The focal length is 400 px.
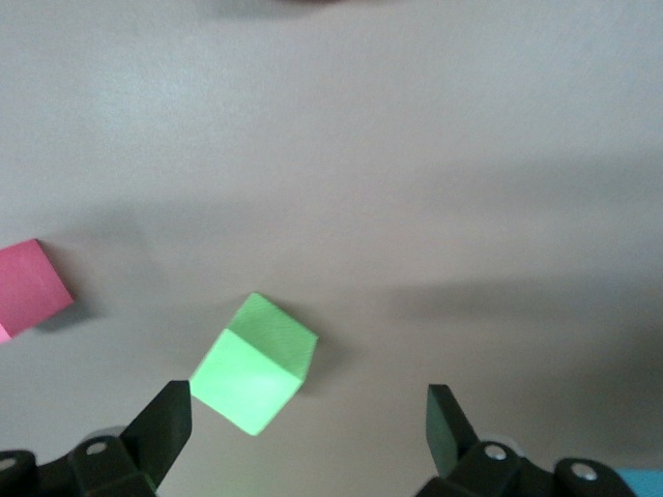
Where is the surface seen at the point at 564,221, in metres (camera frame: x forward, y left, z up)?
(0.266, -0.153, 0.021)

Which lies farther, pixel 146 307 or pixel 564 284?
pixel 146 307

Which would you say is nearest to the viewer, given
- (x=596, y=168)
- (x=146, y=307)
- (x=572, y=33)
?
(x=572, y=33)

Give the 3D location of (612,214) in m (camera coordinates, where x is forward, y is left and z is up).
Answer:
(0.262, -0.183, 0.025)

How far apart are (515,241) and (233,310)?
0.21 meters

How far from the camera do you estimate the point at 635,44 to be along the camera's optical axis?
232 mm

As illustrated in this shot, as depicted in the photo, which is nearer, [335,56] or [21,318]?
[335,56]

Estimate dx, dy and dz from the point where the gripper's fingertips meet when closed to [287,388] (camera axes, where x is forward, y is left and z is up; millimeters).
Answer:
(91, 20, -24)

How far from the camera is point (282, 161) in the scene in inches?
10.78

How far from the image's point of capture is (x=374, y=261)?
289 millimetres

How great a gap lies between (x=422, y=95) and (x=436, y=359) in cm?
19.1

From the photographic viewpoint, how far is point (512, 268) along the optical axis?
11.02 inches

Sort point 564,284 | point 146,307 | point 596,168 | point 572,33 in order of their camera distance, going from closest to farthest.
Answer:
point 572,33, point 596,168, point 564,284, point 146,307

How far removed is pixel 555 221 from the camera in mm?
267

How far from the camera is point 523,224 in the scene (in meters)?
0.27

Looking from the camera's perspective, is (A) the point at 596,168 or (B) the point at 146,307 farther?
(B) the point at 146,307

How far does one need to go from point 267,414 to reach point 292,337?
0.177ft

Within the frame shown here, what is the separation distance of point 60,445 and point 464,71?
46.9 cm

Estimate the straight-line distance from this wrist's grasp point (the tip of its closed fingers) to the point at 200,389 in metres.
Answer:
0.13

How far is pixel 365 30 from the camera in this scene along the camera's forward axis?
24.4cm

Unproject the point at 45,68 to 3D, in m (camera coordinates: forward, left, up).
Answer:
(0.272, 0.198, 0.126)

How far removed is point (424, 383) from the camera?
1.034 feet

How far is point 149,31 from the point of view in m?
0.26

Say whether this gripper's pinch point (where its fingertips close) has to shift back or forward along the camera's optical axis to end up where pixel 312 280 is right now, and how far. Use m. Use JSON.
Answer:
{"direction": "forward", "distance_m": 0.134}

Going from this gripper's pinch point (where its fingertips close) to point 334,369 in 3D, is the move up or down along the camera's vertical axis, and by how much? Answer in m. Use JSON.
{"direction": "down", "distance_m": 0.030}

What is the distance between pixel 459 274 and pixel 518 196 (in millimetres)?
66

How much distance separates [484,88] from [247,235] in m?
0.19
